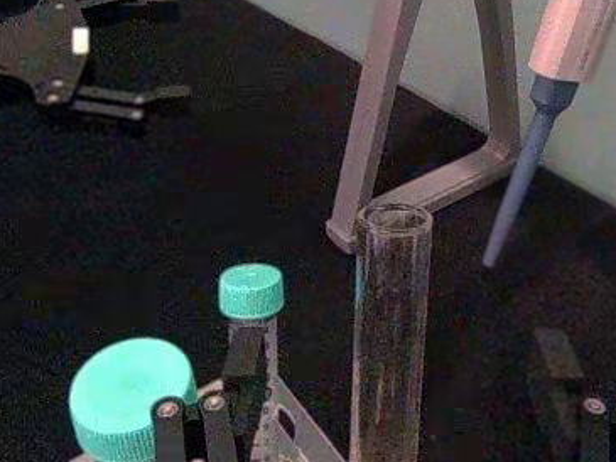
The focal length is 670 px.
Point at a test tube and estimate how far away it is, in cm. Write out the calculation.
Position in the image: (394, 231)
Edges: (353, 344), (424, 346)
Size in pixels = sqrt((424 - 353)**2 + (346 - 344)**2) = 71 px
Actual size ~ 1.8 cm
Distance from the camera = focal length * actual size / size in pixels = 670 * 1.8 / 71 = 17.0 cm
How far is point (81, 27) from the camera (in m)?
0.371
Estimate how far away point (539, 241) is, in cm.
42.9
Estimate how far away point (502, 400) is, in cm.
32.9
